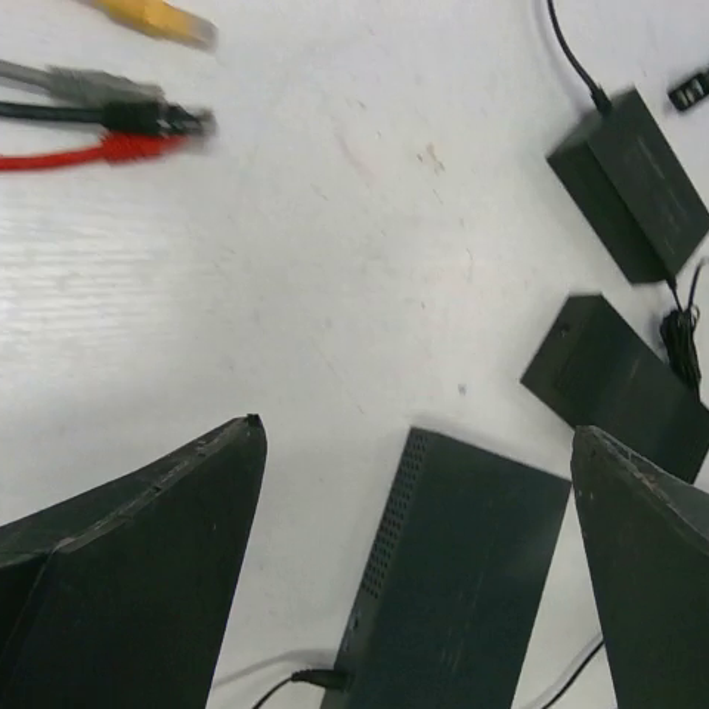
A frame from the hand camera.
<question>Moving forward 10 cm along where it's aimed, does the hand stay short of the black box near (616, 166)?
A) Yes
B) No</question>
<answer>A) Yes</answer>
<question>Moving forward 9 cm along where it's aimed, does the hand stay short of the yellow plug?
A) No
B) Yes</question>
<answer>B) Yes</answer>
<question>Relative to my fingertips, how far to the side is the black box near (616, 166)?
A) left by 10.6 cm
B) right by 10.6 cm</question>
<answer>B) right by 10.6 cm</answer>
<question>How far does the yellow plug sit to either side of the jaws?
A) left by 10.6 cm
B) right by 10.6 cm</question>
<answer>A) left by 10.6 cm</answer>
